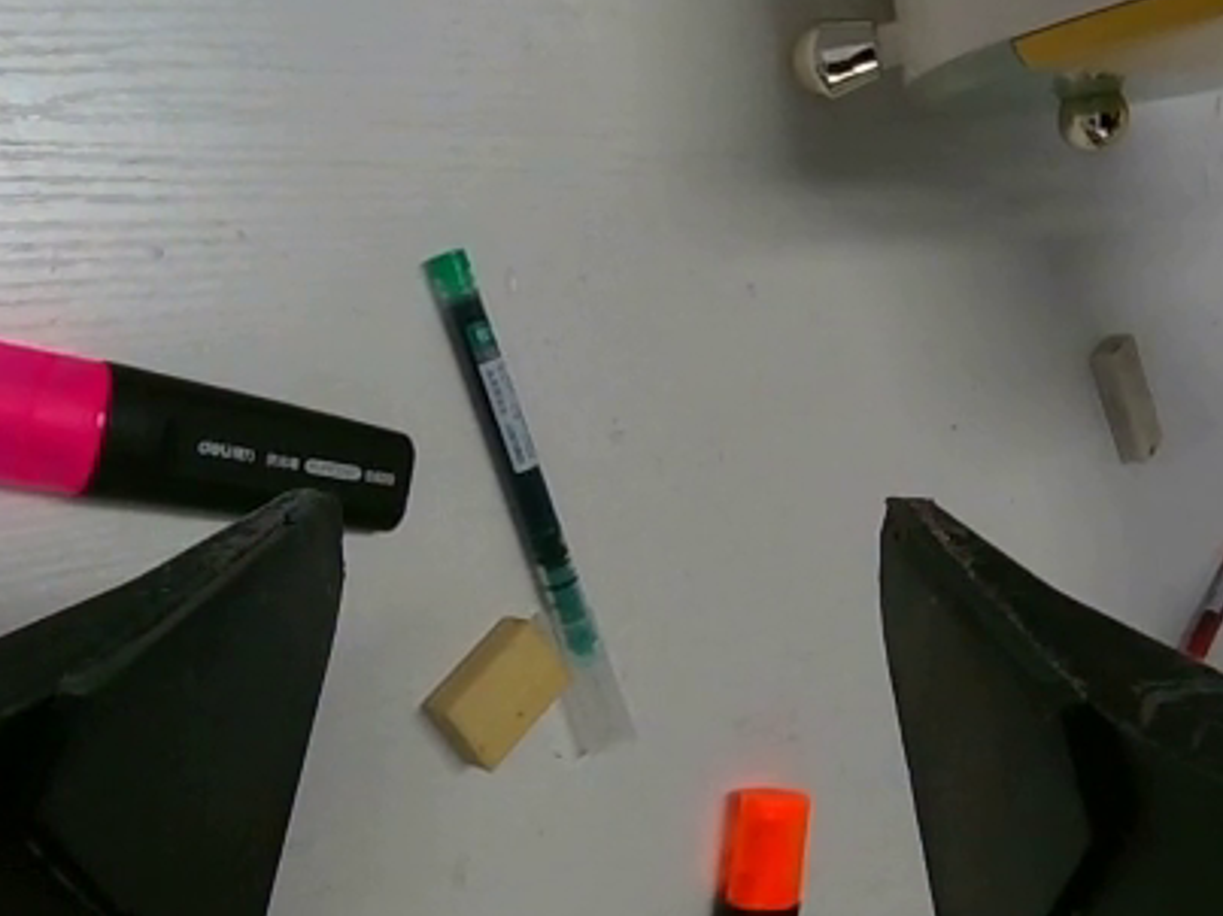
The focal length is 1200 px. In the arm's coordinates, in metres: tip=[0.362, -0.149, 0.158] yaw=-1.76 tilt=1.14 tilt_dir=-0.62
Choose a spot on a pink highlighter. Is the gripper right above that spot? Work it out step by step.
Pink highlighter: pixel (156, 447)
Going straight down, the gripper lands at: (190, 507)
Error right in the image: about -0.010 m
Error up in the image: about 0.012 m
Image right, in the arm's axes = (cos(yaw), sin(yaw)) = (cos(-1.76), sin(-1.76)) = (-0.188, -0.982)
Image up, in the arm's axes = (-sin(yaw), cos(yaw)) = (0.982, -0.188)
Move = error right * image right + error up * image up = -0.010 * (-0.188, -0.982) + 0.012 * (0.982, -0.188) = (0.014, 0.008) m
New position = tip + move = (0.362, -0.149) + (0.014, 0.008) = (0.376, -0.141) m
Length of the move = sqrt(0.014^2 + 0.008^2) = 0.016 m
Lined up (within 0.02 m)? 0.016 < 0.02, so yes
